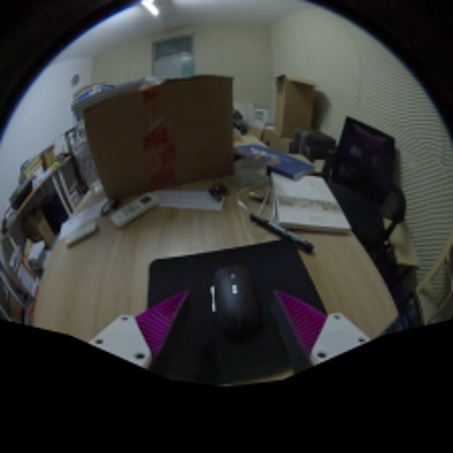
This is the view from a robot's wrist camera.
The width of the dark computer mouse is 0.049m.
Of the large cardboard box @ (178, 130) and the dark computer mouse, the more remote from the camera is the large cardboard box.
